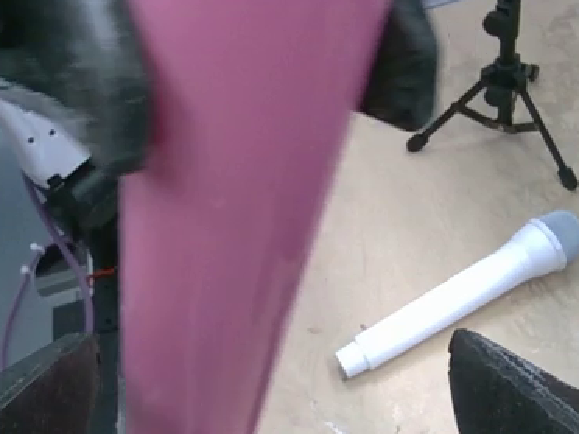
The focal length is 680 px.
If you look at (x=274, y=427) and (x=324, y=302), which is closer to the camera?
(x=274, y=427)

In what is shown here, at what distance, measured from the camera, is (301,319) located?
2.022 ft

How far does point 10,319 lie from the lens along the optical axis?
2.224 feet

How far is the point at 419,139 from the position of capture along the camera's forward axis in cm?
70.2

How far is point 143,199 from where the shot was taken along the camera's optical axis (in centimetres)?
10.0

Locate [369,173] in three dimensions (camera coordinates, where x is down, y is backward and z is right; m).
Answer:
(-0.044, -0.705, 0.082)

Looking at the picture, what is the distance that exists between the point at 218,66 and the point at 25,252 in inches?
28.09

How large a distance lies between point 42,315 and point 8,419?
61.1cm

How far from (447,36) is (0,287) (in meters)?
0.578

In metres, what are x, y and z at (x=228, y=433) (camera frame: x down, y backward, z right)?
(0.047, -0.143, -0.013)

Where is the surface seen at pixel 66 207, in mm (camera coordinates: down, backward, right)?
(-8, -583, -194)

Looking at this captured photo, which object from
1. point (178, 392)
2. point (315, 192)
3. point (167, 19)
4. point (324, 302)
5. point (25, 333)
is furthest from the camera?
point (25, 333)

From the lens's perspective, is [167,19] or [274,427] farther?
[274,427]

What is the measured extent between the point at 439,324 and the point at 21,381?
484 millimetres

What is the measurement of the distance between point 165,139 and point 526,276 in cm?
52.9

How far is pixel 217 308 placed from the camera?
0.111m

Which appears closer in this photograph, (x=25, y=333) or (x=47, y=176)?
(x=47, y=176)

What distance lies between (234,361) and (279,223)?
1.42 inches

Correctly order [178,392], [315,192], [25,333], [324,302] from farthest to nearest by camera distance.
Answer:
1. [25,333]
2. [324,302]
3. [178,392]
4. [315,192]

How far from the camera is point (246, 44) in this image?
0.257 feet

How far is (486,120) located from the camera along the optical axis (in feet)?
2.233

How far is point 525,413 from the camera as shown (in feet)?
0.356

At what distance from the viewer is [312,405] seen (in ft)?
1.846
